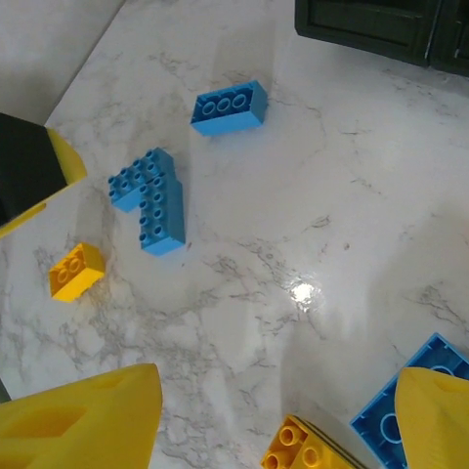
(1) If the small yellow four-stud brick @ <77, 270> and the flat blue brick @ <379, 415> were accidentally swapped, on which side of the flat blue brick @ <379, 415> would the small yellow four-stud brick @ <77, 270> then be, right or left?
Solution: Right
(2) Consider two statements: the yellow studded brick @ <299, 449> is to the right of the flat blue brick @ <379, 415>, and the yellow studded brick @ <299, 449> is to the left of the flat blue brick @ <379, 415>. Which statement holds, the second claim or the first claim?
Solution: The second claim
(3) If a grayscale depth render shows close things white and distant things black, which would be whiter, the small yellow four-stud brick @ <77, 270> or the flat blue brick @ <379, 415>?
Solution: The flat blue brick
